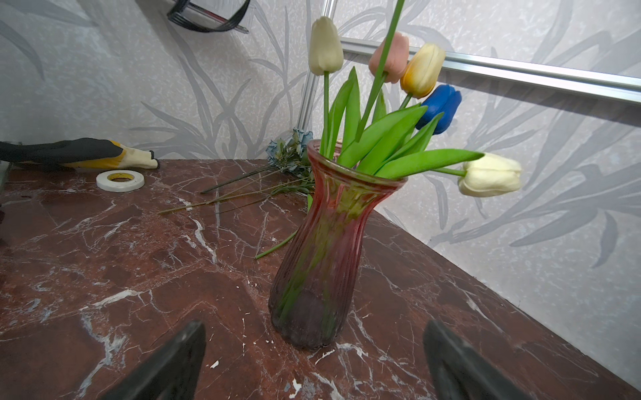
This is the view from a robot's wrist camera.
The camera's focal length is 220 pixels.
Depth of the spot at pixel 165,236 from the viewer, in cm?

36.7

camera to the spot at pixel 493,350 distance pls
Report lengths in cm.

35.2

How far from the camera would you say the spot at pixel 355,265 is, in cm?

24.5

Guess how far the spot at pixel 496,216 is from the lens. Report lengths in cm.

50.7

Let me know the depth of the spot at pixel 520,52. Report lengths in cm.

45.1

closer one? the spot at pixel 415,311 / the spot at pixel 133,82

spot at pixel 415,311

